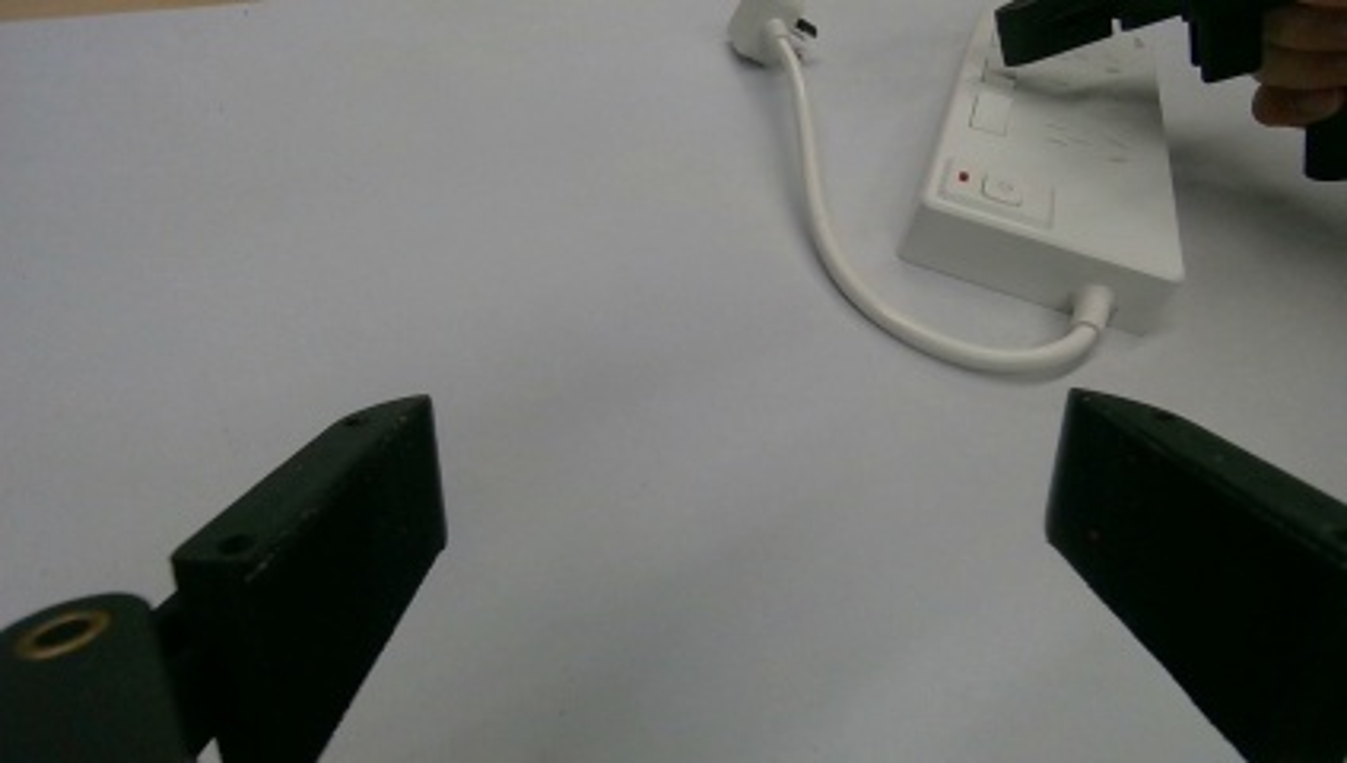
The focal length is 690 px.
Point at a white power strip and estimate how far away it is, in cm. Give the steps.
Position in the image: (1046, 211)
Opposite edges: (946, 123), (1172, 197)
Size in the image = sqrt((1172 - 946)^2 + (197 - 123)^2) = 238 px
True size: about 8.4 cm
Depth = focal length * true size / size in the image = 690 * 8.4 / 238 = 24.4 cm
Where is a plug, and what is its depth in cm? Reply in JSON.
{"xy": [751, 36], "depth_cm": 33.1}
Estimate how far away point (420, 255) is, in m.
0.229
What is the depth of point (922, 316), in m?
0.229
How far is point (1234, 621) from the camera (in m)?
0.065
